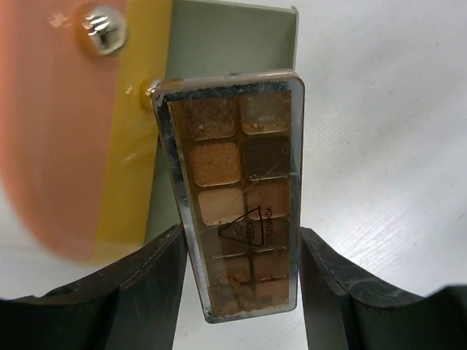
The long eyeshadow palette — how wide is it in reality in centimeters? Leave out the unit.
5.0
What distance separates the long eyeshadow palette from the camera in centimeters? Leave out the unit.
11.2
